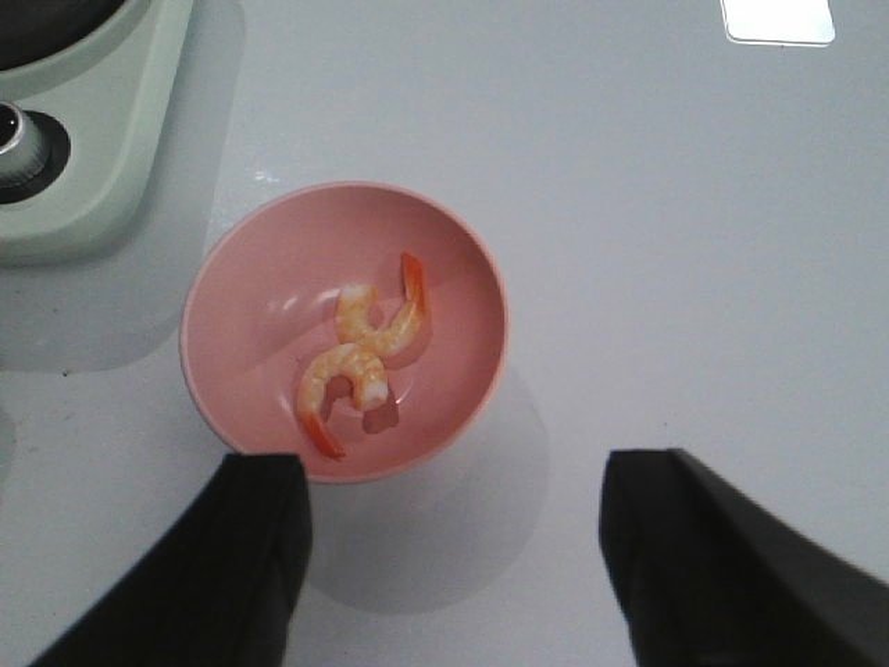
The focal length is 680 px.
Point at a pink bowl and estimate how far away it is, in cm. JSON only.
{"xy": [257, 320], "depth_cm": 31.8}
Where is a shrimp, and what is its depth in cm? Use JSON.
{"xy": [350, 360], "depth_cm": 31.9}
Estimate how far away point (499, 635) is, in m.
0.29
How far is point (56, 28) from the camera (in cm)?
32.8
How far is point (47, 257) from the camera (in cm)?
31.8
